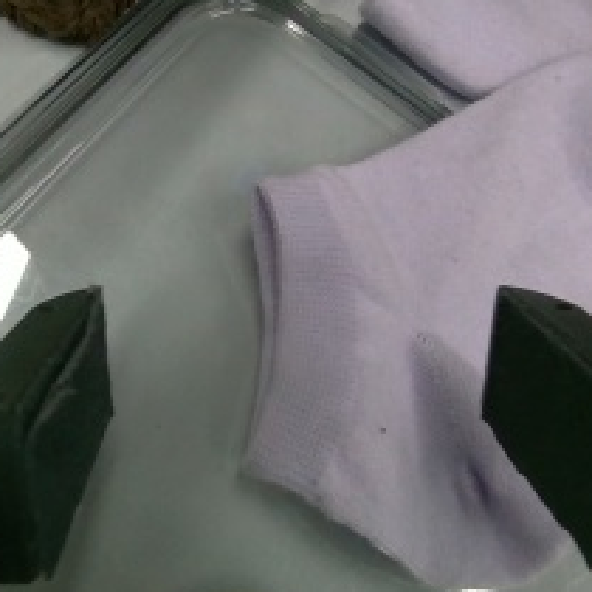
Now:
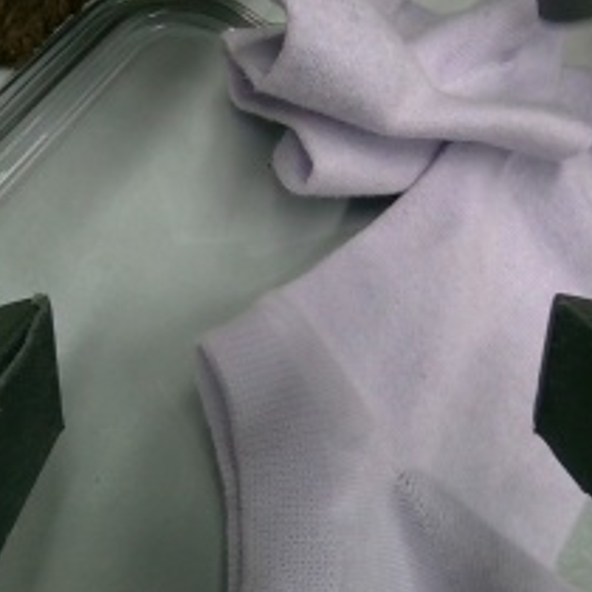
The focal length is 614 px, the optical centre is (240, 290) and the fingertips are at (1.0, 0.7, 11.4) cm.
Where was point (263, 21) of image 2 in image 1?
[315, 12]
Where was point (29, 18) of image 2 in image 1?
out of view
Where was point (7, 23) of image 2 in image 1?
[85, 3]
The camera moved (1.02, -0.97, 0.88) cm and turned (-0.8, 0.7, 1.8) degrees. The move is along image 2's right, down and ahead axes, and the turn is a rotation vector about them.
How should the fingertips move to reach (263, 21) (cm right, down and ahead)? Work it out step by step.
Match in image 1: (315, 12)
Lens distortion: small
Corrected for the turn = (315, 12) rotated by (0.8, -0.7, -1.8) degrees = (299, 0)
Disparity in x = 299 − 263 = 36 px
Pixels from centre = 299 − 240 = 59 px
Depth = (focal length × move right − pixels from centre × move ahead) ÷ disparity = (614 × 1.02 − 59 × 0.88) ÷ 36 = (626.28 − 51.92) ÷ 36 = 574.36 ÷ 36 = 16.0 cm
Right of the camera = (x − centre x) × depth ÷ focal length = (263 − 240) × 16.0 ÷ 614 = 0.6 cm
Down from the camera = (y − centre y) × depth ÷ focal length = (21 − 290) × 16.0 ÷ 614 = -7.0 cm
Offset = (right, down, depth) − fingertips = (0.6, -7.0, 16.0) − (1.0, 0.7, 11.4) = (-0.4, -7.7, 4.6) cm
Between the fingers? no
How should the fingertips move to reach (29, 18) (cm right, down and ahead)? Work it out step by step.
Match in image 1: out of view, so can't triangulate
Estimated depth ≈ 13.5 cm
Right of the camera = (x − centre x) × depth ÷ focal length = (29 − 240) × 13.5 ÷ 614 = -4.6 cm
Down from the camera = (y − centre y) × depth ÷ focal length = (18 − 290) × 13.5 ÷ 614 = -6.0 cm
Offset = (right, down, depth) − fingertips = (-4.6, -6.0, 13.5) − (1.0, 0.7, 11.4) = (-5.6, -6.7, 2.1) cm
Between the fingers? no
